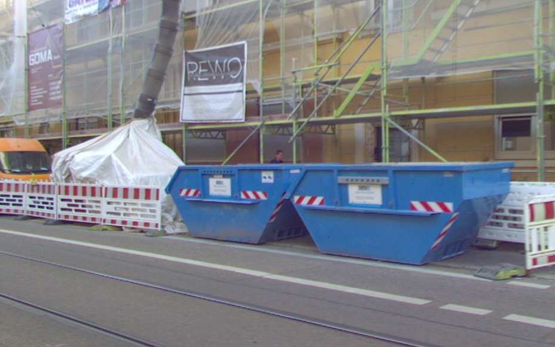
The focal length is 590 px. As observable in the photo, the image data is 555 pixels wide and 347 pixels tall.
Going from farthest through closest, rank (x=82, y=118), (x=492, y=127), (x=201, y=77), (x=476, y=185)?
1. (x=82, y=118)
2. (x=201, y=77)
3. (x=492, y=127)
4. (x=476, y=185)

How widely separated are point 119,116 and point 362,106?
11.1m

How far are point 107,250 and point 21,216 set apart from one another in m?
7.92

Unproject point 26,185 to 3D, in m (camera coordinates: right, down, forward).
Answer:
(-7.13, 0.30, 17.30)

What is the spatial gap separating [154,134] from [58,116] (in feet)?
32.8

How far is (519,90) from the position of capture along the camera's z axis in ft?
39.2

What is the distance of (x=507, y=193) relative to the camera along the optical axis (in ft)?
31.4

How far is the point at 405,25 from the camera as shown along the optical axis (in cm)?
1210

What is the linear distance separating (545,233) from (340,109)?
501 centimetres

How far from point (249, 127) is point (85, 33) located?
26.7 feet

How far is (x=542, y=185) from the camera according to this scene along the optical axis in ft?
31.8

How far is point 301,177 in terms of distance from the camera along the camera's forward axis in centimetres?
1108

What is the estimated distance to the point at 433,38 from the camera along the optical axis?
13.3 metres

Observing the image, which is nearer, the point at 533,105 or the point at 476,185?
the point at 476,185

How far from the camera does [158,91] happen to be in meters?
16.1

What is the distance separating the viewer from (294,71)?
13.6 metres

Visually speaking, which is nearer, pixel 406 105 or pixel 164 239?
pixel 164 239

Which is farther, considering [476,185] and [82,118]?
[82,118]

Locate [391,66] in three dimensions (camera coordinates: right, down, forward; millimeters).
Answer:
(2347, -2131, 11965)

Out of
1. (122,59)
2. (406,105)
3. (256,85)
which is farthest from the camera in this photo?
(122,59)

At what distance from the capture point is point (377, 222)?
30.9ft

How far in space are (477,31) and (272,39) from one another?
624cm

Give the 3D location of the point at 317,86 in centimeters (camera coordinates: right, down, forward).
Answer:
(106, -221, 1533)
